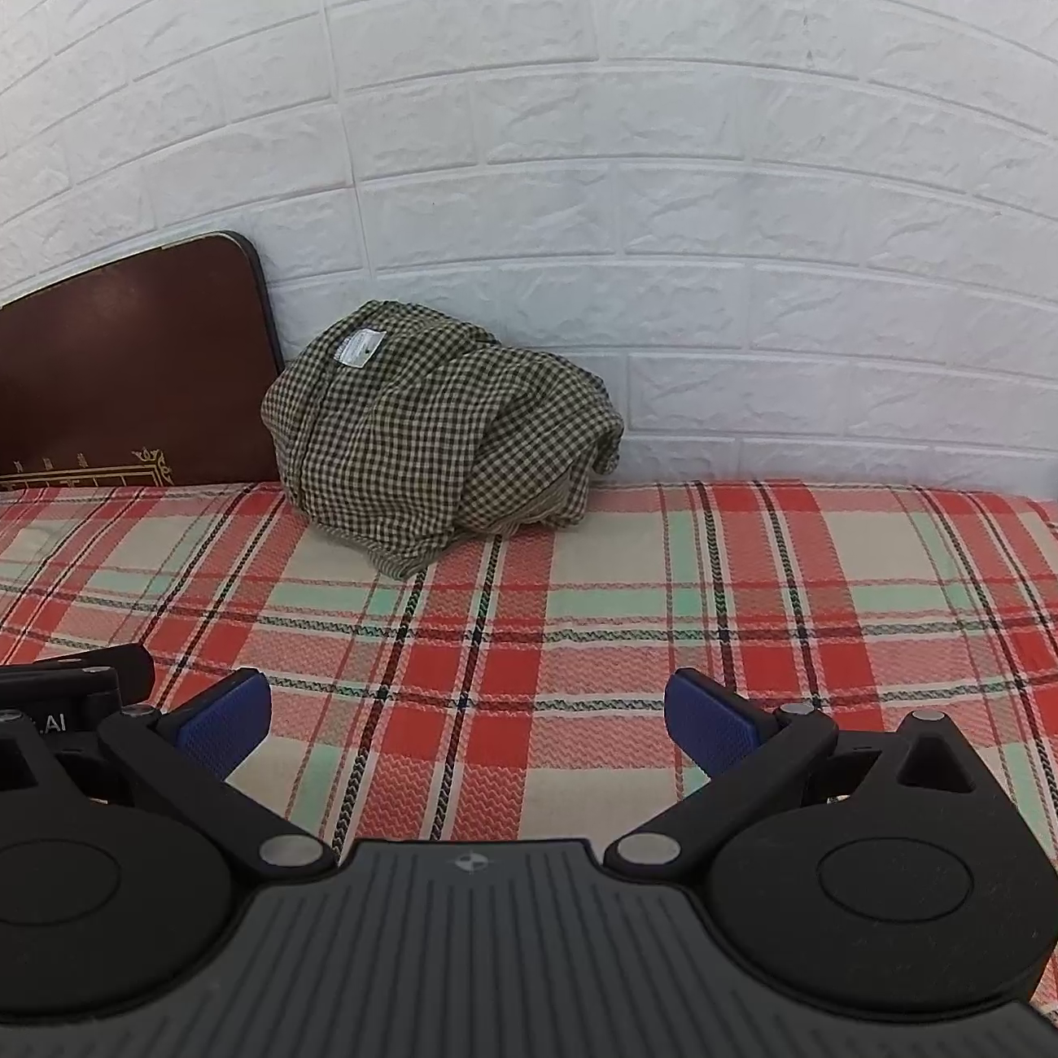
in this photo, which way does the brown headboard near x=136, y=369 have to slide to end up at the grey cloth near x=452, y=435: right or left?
Right.
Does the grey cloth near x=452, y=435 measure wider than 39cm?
Nope.
